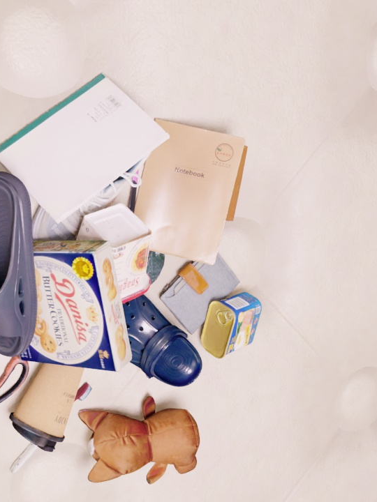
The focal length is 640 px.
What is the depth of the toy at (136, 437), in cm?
108.1
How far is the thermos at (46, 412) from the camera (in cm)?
99.8
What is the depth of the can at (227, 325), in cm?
111.9
